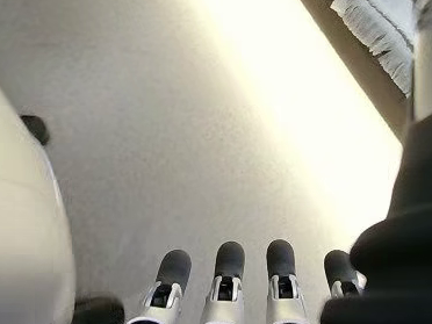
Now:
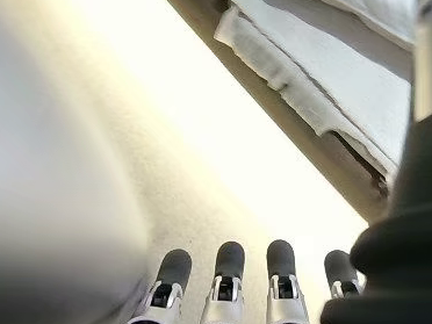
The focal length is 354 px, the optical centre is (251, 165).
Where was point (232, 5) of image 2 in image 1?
out of view
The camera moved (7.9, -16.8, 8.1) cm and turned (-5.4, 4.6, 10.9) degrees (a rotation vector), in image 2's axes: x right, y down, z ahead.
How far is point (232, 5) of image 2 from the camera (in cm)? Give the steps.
Match in image 1: out of view, so can't triangulate
Depth ≈ 49.9 cm
